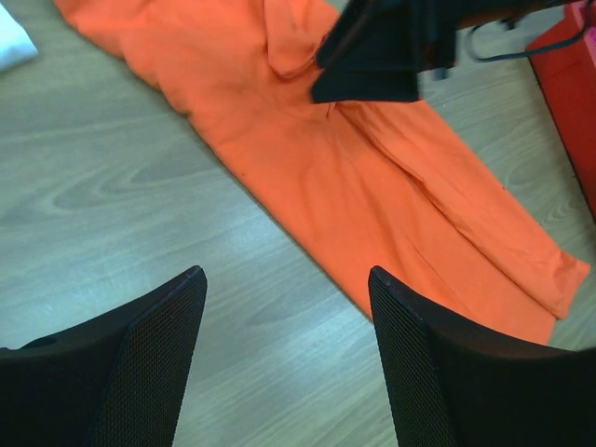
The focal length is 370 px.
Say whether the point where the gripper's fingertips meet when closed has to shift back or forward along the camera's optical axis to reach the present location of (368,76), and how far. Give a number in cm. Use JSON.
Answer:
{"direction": "forward", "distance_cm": 9.5}

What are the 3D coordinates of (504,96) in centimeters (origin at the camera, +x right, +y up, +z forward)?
(27.8, 18.0, 49.3)

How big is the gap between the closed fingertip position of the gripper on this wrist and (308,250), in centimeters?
18.8

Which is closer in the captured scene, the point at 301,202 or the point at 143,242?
the point at 143,242

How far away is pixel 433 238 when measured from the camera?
0.399 m

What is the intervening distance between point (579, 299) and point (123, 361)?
0.574 m

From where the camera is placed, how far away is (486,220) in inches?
17.21

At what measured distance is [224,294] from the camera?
30.4 centimetres

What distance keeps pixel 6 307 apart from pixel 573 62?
66.7 cm

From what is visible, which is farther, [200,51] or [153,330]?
[200,51]

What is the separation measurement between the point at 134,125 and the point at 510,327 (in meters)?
0.449

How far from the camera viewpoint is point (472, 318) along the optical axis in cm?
40.1

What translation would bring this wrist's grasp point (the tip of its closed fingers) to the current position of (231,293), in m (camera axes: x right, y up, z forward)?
(-0.052, -0.036, 0.157)

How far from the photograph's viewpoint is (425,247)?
0.393 metres

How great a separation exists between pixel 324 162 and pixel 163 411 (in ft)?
0.935

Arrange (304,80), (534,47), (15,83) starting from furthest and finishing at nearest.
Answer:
(534,47) > (304,80) > (15,83)

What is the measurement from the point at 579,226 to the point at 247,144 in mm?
481

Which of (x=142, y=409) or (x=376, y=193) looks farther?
(x=376, y=193)

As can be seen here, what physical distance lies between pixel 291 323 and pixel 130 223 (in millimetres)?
157

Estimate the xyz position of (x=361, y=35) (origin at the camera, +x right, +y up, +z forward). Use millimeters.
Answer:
(38, 119, 224)

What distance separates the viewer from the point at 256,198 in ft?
1.079

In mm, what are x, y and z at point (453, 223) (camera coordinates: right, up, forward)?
(173, 6, 413)

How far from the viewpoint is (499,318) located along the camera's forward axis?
41.7 centimetres

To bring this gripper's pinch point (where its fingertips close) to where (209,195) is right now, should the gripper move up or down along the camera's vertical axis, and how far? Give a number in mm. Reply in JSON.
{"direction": "up", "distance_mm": 47}

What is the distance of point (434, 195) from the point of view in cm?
40.0

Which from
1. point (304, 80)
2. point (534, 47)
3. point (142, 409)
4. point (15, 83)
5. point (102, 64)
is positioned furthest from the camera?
point (534, 47)

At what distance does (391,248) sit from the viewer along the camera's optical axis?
374mm
